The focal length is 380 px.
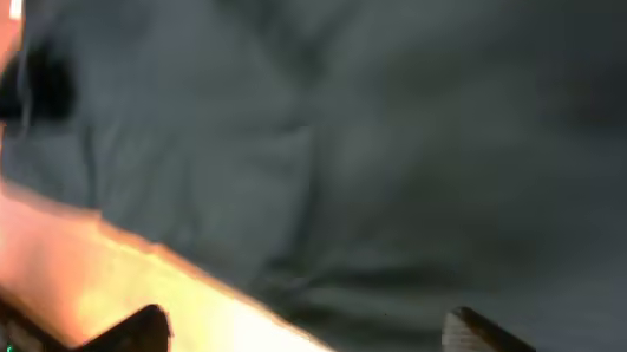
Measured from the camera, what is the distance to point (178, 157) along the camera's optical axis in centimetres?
23.5

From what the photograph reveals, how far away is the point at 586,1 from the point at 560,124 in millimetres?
43

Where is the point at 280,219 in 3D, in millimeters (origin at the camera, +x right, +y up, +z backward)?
(-19, -24, -216)

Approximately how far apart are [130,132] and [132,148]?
10 millimetres

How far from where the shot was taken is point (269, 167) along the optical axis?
209 mm

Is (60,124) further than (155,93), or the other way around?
(60,124)

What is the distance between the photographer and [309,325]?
227 millimetres

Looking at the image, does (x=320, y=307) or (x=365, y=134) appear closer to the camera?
(x=365, y=134)

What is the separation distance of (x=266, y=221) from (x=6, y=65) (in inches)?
9.43

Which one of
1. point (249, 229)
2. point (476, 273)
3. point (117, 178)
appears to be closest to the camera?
point (476, 273)

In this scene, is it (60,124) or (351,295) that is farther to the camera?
(60,124)

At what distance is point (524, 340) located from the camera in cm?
17.6

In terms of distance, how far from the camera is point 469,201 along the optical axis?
170mm

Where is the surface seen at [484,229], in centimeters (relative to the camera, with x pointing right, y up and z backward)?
(7.6, -2.4, -17.1)

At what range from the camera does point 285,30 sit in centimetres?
18.5

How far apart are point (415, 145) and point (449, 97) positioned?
0.025 meters

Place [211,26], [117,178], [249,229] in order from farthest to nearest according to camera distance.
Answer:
[117,178], [249,229], [211,26]

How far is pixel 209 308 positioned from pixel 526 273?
0.196m

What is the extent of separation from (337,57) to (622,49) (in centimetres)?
10.6

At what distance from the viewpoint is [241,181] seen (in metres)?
0.220

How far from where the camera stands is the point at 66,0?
240 millimetres

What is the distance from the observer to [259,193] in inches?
8.53

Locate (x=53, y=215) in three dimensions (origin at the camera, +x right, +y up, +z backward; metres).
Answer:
(-0.216, -0.033, -0.311)
